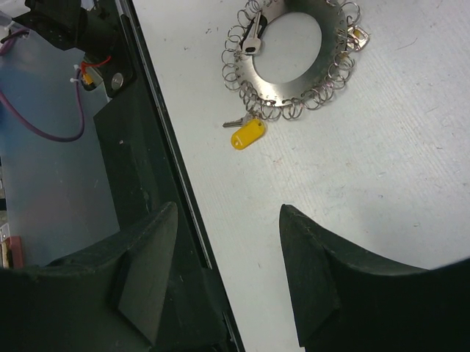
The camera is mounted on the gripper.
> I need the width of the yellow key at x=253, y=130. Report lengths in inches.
0.9 inches
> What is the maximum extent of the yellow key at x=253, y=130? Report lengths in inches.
1.9 inches
